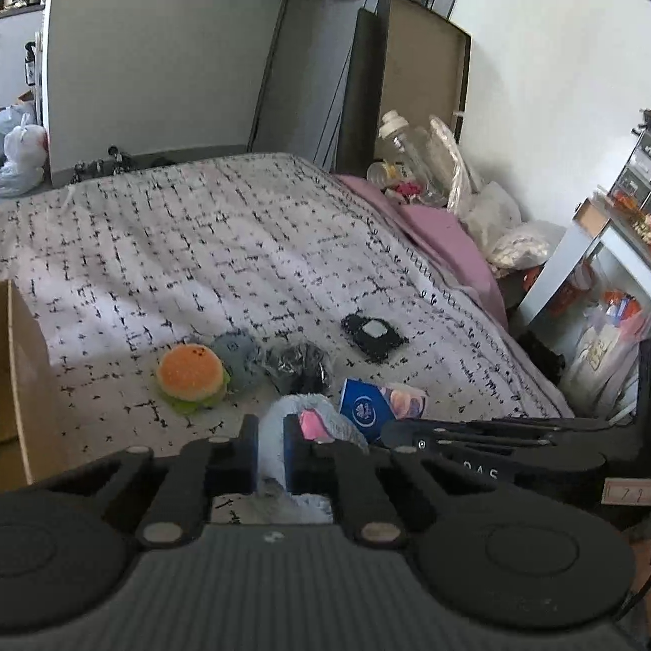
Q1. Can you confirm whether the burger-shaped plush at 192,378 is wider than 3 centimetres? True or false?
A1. True.

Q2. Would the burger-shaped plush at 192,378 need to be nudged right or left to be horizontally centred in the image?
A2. right

